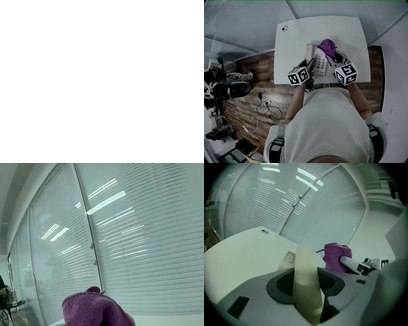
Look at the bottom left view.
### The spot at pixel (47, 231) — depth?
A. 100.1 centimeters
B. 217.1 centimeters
A. 100.1 centimeters

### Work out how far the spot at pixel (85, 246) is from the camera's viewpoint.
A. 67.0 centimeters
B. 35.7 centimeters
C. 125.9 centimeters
A. 67.0 centimeters

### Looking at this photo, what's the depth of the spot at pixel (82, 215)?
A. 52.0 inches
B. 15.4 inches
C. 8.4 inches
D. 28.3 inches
D. 28.3 inches

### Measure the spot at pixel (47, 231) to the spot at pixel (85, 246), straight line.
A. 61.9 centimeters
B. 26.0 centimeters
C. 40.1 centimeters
A. 61.9 centimeters

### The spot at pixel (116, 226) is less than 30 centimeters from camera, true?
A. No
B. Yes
A. No

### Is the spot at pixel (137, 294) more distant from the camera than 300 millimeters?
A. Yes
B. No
A. Yes

